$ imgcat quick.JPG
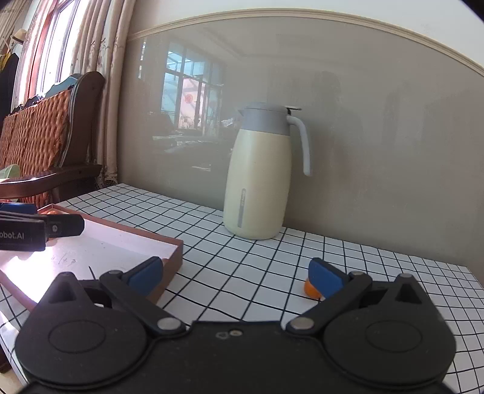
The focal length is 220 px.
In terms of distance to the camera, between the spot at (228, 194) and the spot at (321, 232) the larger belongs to the spot at (321, 232).
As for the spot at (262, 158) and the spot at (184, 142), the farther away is the spot at (184, 142).
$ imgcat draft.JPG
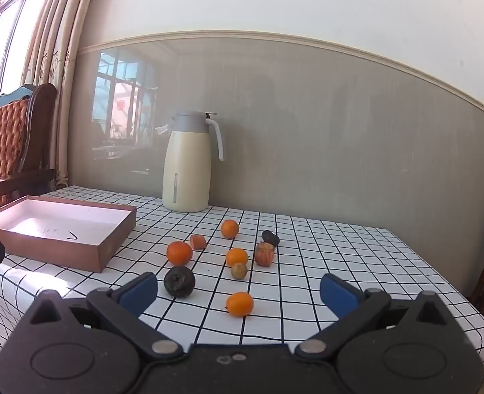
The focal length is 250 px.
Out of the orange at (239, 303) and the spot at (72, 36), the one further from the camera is the spot at (72, 36).
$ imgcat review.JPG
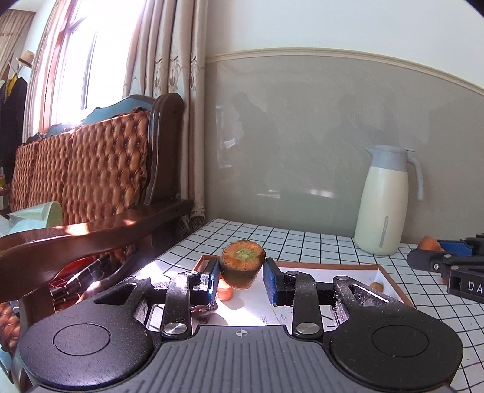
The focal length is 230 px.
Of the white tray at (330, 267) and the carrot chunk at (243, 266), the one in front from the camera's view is the carrot chunk.
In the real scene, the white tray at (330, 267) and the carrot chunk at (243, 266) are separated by 28 centimeters, point to point.
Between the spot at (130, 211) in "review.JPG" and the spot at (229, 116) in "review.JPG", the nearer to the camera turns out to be the spot at (130, 211) in "review.JPG".
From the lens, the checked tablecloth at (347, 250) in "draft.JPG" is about 54 centimeters away.
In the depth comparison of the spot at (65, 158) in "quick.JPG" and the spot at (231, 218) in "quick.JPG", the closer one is the spot at (231, 218) in "quick.JPG".
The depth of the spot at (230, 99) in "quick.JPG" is 54 centimeters.
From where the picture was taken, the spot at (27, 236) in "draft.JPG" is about 29 centimeters away.
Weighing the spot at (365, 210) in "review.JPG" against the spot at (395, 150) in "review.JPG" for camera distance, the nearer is the spot at (395, 150) in "review.JPG".
